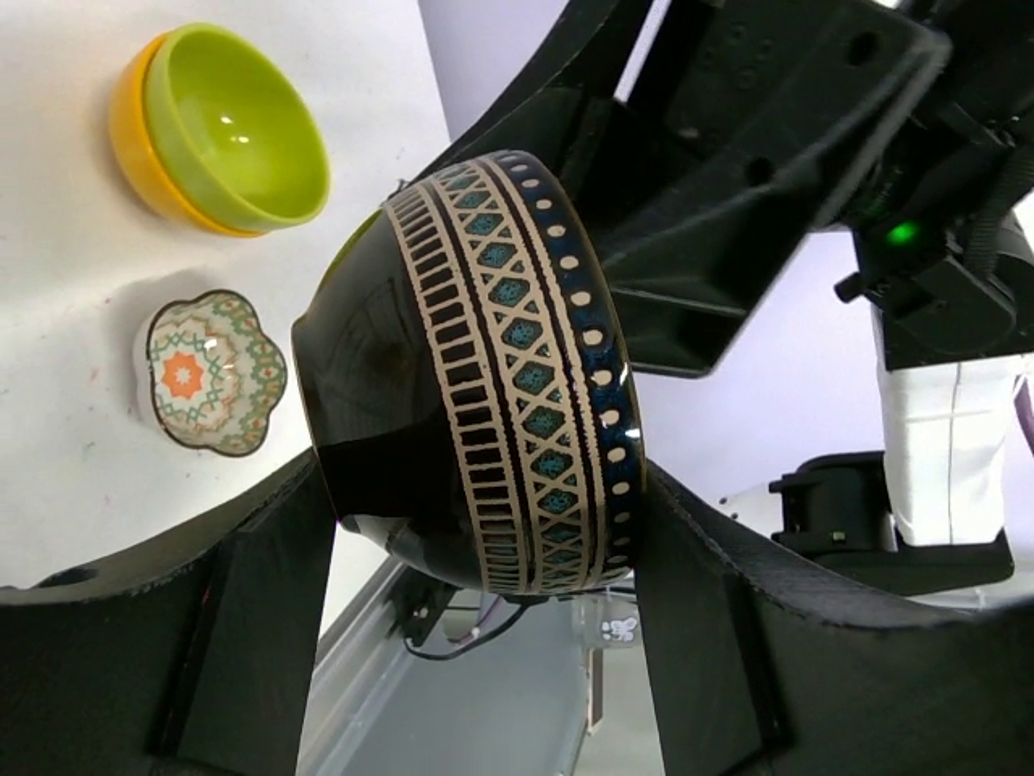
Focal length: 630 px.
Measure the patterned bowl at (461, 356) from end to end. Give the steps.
True size ~ 8.6 cm
Opposite edges: (410, 188), (525, 592)
Size in the image = sqrt((525 - 410)**2 + (592 - 188)**2) = 420 px
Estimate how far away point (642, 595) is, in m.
0.132
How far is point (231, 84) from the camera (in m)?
0.368
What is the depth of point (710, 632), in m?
0.088
